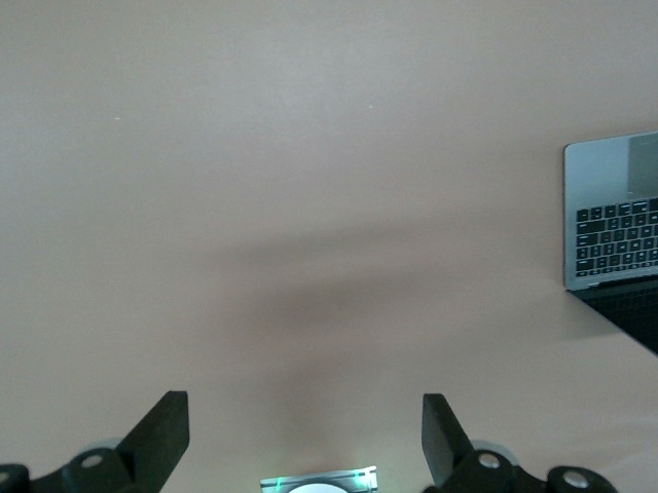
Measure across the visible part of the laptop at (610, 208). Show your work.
Physical size: about 24.1 cm
Endpoints: (610, 138), (610, 320)
Size in the image = 320 - 138 = 182 px
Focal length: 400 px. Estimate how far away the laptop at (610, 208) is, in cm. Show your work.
Depth = focal length * physical size / size in the image = 400 * 24.1 / 182 = 53.0 cm
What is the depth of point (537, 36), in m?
0.492
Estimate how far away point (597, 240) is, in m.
0.558
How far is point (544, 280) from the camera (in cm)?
57.5
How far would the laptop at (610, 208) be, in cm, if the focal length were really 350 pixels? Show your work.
Depth = focal length * physical size / size in the image = 350 * 24.1 / 182 = 46.3 cm
